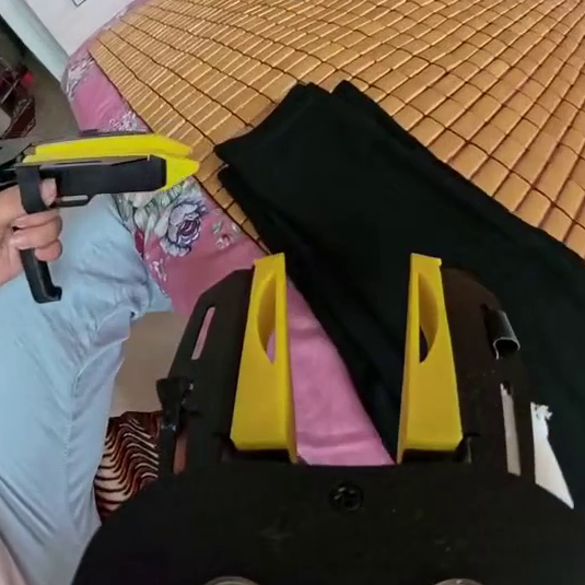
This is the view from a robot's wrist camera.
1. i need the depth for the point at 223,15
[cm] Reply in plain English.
From where the picture was taken, the point at 223,15 is about 36.9 cm away.
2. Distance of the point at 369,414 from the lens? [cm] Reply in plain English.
By my estimate, the point at 369,414 is 19.3 cm from the camera.
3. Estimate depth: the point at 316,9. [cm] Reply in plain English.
Seen from the camera, the point at 316,9 lies at a depth of 31.6 cm.
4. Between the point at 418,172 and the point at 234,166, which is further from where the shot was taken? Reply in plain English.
As for the point at 234,166 and the point at 418,172, the farther away is the point at 234,166.
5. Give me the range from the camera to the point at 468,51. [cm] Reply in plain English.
The depth of the point at 468,51 is 23.4 cm.
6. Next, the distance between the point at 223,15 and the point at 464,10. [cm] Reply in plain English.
The 3D distance between the point at 223,15 and the point at 464,10 comes to 37.6 cm.
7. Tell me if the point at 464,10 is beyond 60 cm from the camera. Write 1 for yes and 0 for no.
0
